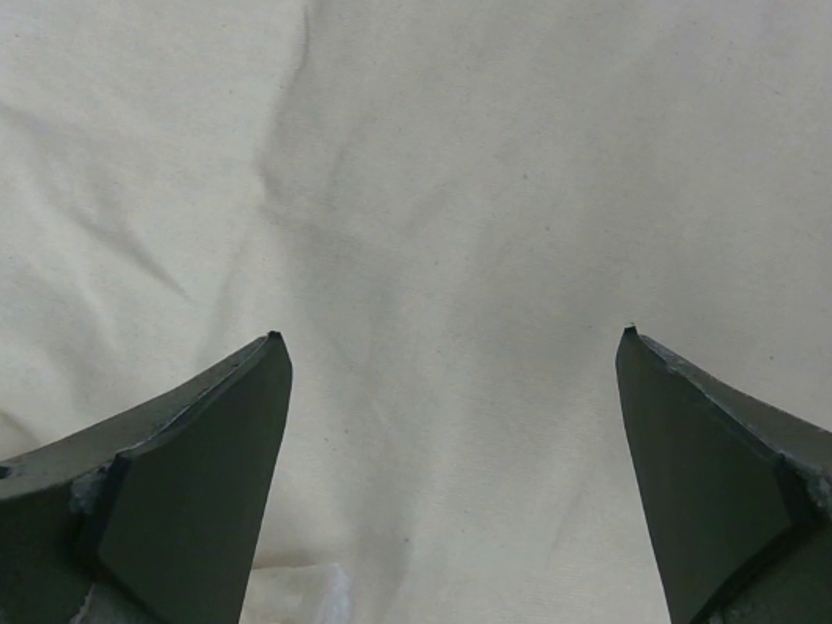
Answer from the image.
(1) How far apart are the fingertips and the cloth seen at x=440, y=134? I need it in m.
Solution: 0.10 meters.
